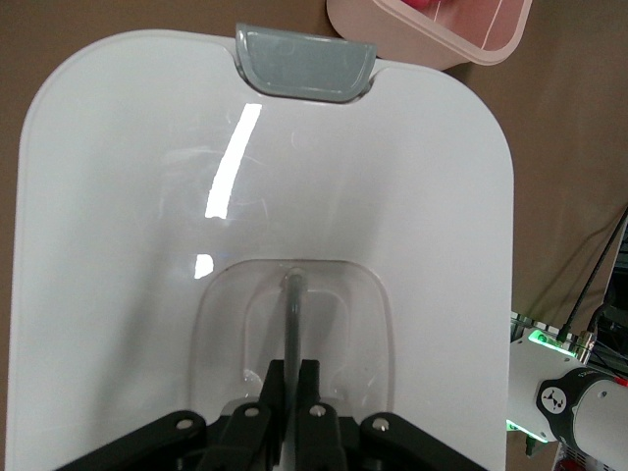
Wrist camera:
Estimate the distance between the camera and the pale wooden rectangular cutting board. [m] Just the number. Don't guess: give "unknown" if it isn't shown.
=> unknown
Taking the point at 291,122 as the closer one, how much farther is the point at 485,60, in m? Just the number.
=> 0.31
What distance is the grey clip from the camera at, in m? Just the number. Don't guess: give "unknown" if it isn't shown.
=> 0.16
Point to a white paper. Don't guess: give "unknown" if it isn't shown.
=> unknown
How much is the distance from the point at 417,146 to the point at 293,139, in m? Just the number.
=> 0.06
